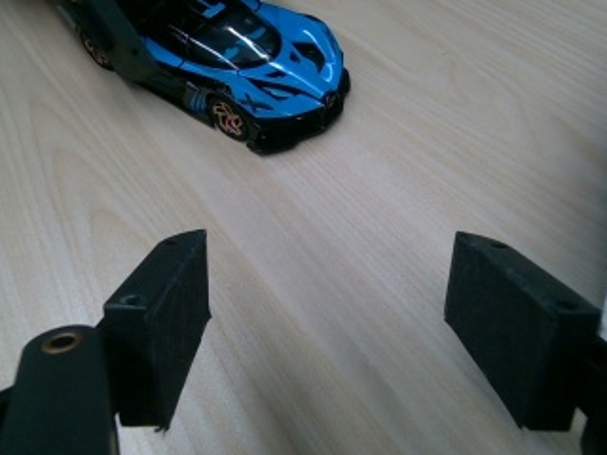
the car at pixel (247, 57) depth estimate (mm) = 178
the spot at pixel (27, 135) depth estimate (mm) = 186
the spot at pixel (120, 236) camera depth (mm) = 156
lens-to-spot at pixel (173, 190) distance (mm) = 168
